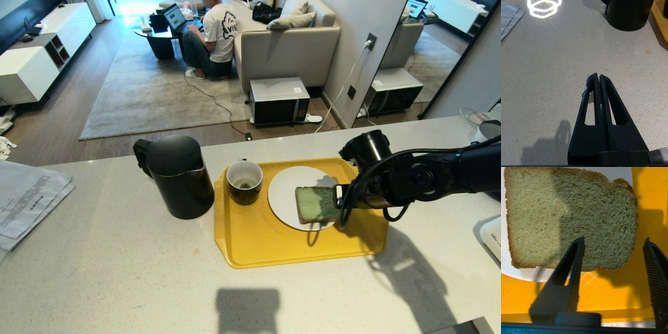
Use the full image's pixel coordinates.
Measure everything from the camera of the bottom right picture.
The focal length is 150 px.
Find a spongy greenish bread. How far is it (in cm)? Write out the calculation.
Location: (571, 220)
Edge pixels: (506, 219), (638, 219)
Size in pixels = 638 - 506 = 132 px
Physical size: about 13.3 cm
Distance from the camera = focal length * physical size / size in pixels = 150 * 13.3 / 132 = 15.1 cm
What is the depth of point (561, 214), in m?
0.148
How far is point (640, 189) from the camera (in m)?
0.174
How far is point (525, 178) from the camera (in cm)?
14.1
